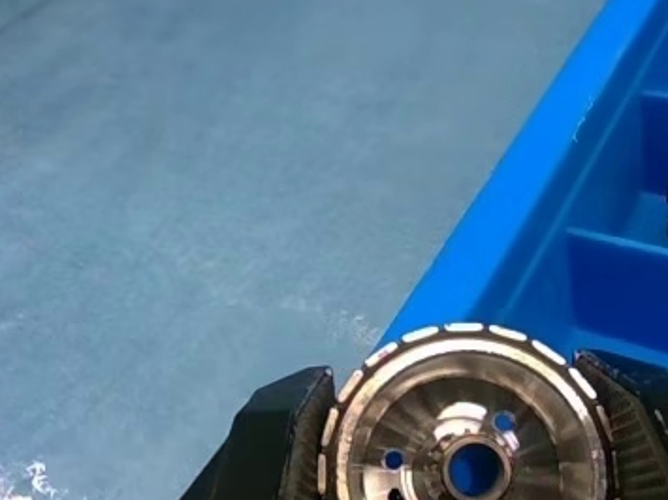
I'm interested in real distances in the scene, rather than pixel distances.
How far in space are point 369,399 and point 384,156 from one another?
0.170 m

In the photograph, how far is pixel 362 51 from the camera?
31.3cm

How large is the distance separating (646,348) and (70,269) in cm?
18.4

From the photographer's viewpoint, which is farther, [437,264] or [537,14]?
[537,14]

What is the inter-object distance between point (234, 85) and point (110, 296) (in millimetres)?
118

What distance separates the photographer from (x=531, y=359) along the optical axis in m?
0.095

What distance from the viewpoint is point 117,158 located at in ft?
0.981

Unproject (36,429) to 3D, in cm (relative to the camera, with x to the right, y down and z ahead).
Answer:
(-8.2, 5.0, 20.8)

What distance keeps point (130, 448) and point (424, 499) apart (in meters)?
0.123

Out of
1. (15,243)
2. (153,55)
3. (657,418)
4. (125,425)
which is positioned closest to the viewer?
(657,418)

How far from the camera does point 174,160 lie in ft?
0.945

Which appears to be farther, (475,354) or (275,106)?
(275,106)

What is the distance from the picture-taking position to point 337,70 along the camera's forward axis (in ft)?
1.005

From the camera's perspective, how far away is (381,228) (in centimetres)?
23.2

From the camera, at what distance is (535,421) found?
93 mm

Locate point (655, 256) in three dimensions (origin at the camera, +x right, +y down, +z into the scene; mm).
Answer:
(65, 1, 147)

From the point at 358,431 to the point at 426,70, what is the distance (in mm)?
220

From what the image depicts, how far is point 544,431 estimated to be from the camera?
0.303 ft

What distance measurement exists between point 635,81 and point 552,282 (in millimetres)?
60

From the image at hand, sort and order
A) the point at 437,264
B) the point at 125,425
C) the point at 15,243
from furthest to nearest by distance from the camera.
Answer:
the point at 15,243, the point at 125,425, the point at 437,264

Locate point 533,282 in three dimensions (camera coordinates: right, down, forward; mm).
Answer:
(40, 7, 145)

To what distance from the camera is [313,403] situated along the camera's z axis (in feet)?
0.317
